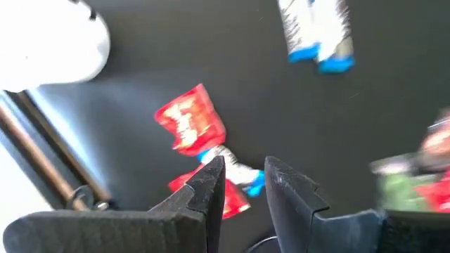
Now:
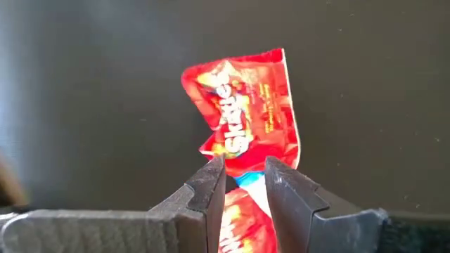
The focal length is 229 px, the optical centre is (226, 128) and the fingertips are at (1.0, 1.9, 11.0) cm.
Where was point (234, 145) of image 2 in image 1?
[189, 139]
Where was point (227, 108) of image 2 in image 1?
[181, 123]
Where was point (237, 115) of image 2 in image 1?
[186, 125]
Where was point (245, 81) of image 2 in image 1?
[186, 107]
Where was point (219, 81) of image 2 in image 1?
[173, 111]
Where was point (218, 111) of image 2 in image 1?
[176, 126]
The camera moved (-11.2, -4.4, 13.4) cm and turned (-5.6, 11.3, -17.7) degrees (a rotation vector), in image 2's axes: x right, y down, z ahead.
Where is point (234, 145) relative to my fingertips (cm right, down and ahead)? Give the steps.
Same point in image 1: (189, 139)
Lens distortion: small
Without the rotation = (189, 139) rotated by (5.6, -11.3, 17.7) degrees = (143, 97)
Disparity in x = 143 - 234 = -91 px
Pixels from centre = 143 - 226 = -83 px
Depth = (focal length × move right - pixels from centre × move ahead) / disparity = (229 × (-11.2) - (-83) × 13.4) / (-91) = (-2564.8 - (-1112.2)) / (-91) = -1452.6 / (-91) = 16.0 cm
Right of the camera = (x - centre x) × depth / focal length = (234 - 226) × 16.0 / 229 = 0.6 cm
Down from the camera = (y - centre y) × depth / focal length = (145 - 128) × 16.0 / 229 = 1.2 cm
From the fingertips = (right, down, depth) - fingertips = (0.6, 1.2, 16.0) - (1.0, 1.9, 11.0) = (-0.4, -0.7, 5.0) cm
Between the fingers? no
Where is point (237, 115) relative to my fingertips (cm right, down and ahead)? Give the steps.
Same point in image 1: (186, 125)
Lens distortion: small
Without the rotation = (186, 125) rotated by (5.6, -11.3, 17.7) degrees = (144, 82)
Disparity in x = 144 - 237 = -93 px
Pixels from centre = 144 - 226 = -82 px
Depth = (focal length × move right - pixels from centre × move ahead) / disparity = (229 × (-11.2) - (-82) × 13.4) / (-93) = (-2564.8 - (-1098.8)) / (-93) = -1466 / (-93) = 15.8 cm
Right of the camera = (x - centre x) × depth / focal length = (237 - 226) × 15.8 / 229 = 0.8 cm
Down from the camera = (y - centre y) × depth / focal length = (115 - 128) × 15.8 / 229 = -0.9 cm
From the fingertips = (right, down, depth) - fingertips = (0.8, -0.9, 15.8) - (1.0, 1.9, 11.0) = (-0.2, -2.8, 4.8) cm
Between the fingers? no
